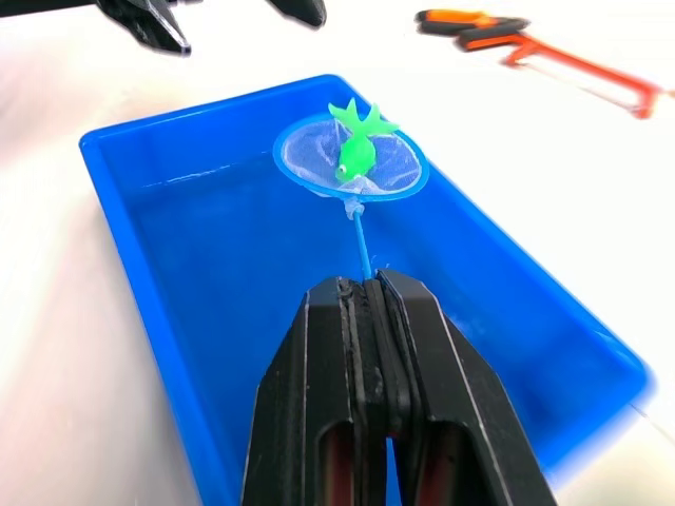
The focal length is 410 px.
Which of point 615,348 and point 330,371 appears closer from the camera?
point 330,371

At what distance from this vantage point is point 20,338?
0.220m

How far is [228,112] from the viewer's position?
28.5 centimetres

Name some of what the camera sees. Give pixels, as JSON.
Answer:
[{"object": "net", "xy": [352, 162]}, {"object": "blue tub", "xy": [169, 274]}]

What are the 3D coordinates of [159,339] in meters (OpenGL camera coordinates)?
(-0.073, -0.037, -0.169)

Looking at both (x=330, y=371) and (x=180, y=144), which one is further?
(x=180, y=144)

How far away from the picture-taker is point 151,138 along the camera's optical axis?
0.886 ft

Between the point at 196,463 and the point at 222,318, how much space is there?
10.2 cm

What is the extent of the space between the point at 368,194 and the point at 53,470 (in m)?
0.185

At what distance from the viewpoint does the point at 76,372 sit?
20.8 cm

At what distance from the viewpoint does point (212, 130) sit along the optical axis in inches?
11.32

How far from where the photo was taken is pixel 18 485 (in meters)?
0.175

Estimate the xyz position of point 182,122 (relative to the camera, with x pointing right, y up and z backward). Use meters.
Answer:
(-0.103, 0.085, -0.274)

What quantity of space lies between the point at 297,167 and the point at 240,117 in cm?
12.9

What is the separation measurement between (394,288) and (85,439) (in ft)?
0.612

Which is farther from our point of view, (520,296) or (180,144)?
(180,144)

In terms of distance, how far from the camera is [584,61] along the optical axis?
487mm

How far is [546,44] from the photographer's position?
1.685 ft
